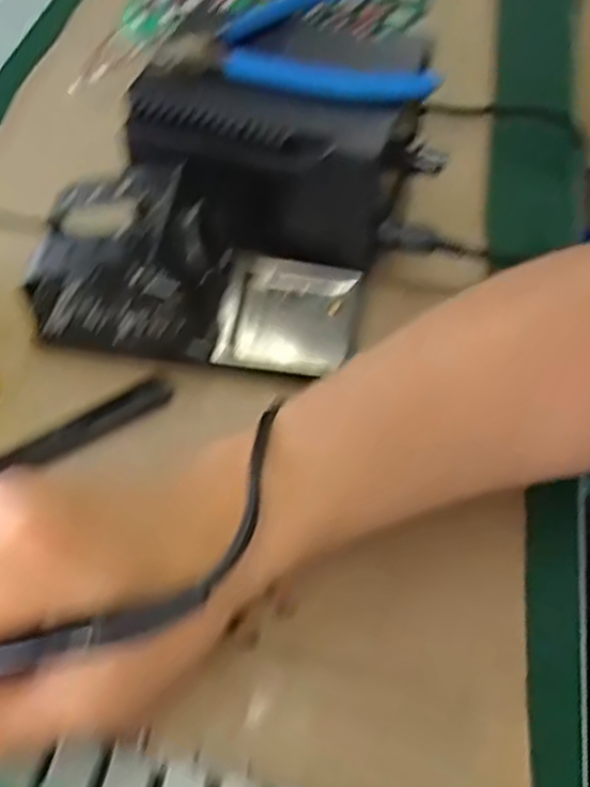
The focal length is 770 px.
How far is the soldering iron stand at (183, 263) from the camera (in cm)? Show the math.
Endpoints: (37, 249), (362, 290)
Physical size ≈ 16.1 cm
Size in the image = √((362 − 37)² + (290 − 249)²) = 328 px
Distance from the camera = focal length × physical size ÷ size in the image = 770 × 16.1 ÷ 328 = 37.8 cm
